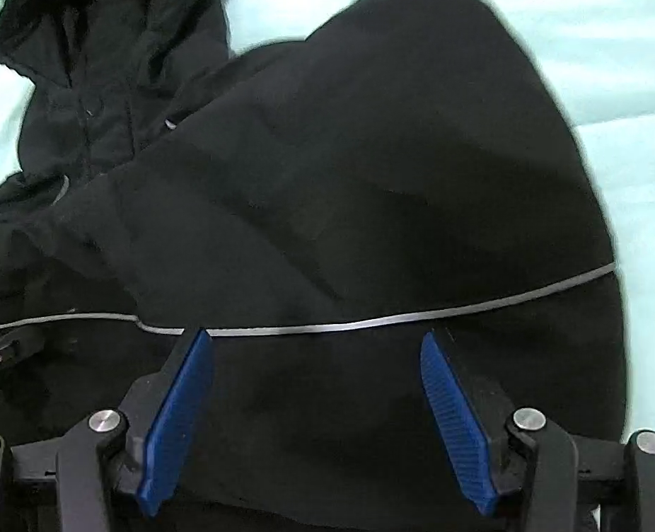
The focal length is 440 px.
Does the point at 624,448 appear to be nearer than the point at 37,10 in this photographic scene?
Yes

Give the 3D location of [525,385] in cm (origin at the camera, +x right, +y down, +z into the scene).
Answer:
(7.5, 4.7, 15.1)

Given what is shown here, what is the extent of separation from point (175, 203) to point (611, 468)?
0.201 meters

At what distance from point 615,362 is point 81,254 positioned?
0.872ft

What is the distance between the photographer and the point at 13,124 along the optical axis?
387 millimetres

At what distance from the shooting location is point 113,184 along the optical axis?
211 mm

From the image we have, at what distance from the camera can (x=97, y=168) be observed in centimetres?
31.3

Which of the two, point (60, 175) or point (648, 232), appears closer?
point (648, 232)

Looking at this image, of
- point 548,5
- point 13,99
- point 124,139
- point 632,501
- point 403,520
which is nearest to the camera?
point 632,501

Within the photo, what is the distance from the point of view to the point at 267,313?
0.184 m

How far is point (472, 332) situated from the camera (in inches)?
6.34

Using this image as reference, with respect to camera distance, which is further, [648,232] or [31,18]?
[31,18]

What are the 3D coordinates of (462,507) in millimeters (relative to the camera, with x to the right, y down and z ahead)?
(55, 100, 154)

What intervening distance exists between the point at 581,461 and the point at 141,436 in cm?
8.5

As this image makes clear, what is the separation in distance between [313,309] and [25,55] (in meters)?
0.417

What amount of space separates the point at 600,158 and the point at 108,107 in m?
0.360

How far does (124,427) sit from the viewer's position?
0.245 feet

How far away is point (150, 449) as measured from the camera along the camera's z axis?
0.072m

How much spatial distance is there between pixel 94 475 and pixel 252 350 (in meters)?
0.124

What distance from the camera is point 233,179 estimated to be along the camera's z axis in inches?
7.63

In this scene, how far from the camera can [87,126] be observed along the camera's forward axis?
0.321m

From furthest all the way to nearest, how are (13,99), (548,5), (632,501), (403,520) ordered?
(13,99) → (548,5) → (403,520) → (632,501)

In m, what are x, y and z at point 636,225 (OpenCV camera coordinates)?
(0.163, -0.018, 0.189)
